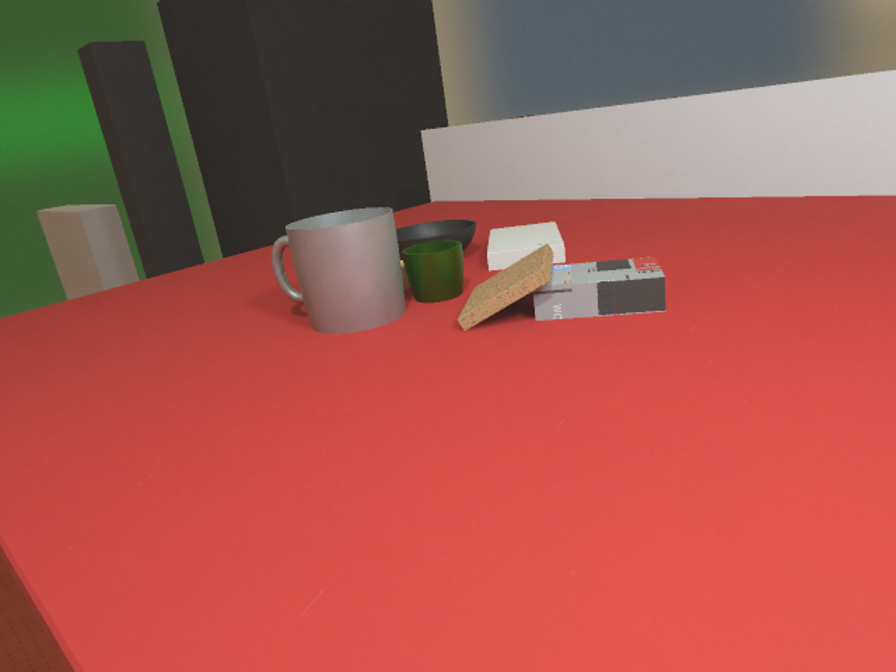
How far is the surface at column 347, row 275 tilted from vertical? Around 2 deg
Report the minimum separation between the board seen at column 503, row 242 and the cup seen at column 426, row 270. Around 2.4 in
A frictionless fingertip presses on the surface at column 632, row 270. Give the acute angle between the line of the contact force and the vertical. Around 0 deg
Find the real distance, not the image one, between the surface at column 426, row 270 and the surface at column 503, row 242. Around 6.3 in
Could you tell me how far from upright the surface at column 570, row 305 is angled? Around 0 deg
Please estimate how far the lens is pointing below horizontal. Around 19 deg
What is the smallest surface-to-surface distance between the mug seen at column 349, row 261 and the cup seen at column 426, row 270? Around 0.3 in
